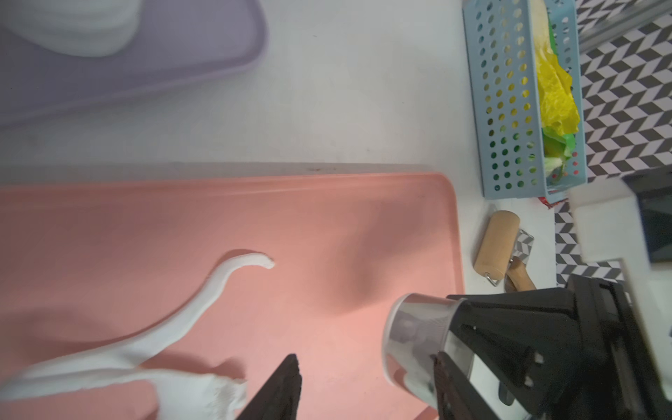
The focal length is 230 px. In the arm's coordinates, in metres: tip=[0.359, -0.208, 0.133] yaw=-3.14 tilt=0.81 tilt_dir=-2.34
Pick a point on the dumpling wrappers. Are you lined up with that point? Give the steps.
Dumpling wrappers: at (72, 29)
Where the gripper would land if lowered vertically: (264, 297)
Error right in the picture ≈ -0.103 m
Error up in the picture ≈ 0.140 m
Picture right, in the arm's axes = (cos(yaw), sin(yaw)) = (cos(-3.14), sin(-3.14)) = (-1.000, -0.002)
Picture up, in the arm's axes = (-sin(yaw), cos(yaw)) = (0.002, -1.000)
Move = error right × picture right + error up × picture up = -0.103 × (-1.000, -0.002) + 0.140 × (0.002, -1.000) = (0.103, -0.140) m
Goal = tip + move = (0.359, -0.208) + (0.103, -0.140) = (0.462, -0.348) m
Distance to move = √(0.103² + (-0.140)²) = 0.174 m
Lined up (within 0.02 m)? 0.174 ≥ 0.02, so no
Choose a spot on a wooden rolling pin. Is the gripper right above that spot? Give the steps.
Wooden rolling pin: at (497, 244)
Where the gripper would land if lowered vertically: (264, 297)
Error right in the picture ≈ 0.318 m
Error up in the picture ≈ 0.035 m
Picture right, in the arm's axes = (cos(yaw), sin(yaw)) = (cos(-3.14), sin(-3.14)) = (-1.000, -0.002)
Picture up, in the arm's axes = (-sin(yaw), cos(yaw)) = (0.002, -1.000)
Move = error right × picture right + error up × picture up = 0.318 × (-1.000, -0.002) + 0.035 × (0.002, -1.000) = (-0.318, -0.036) m
Goal = tip + move = (0.359, -0.208) + (-0.318, -0.036) = (0.041, -0.244) m
Distance to move = √((-0.318)² + (-0.036)²) = 0.320 m
Lined up (within 0.02 m)? 0.320 ≥ 0.02, so no
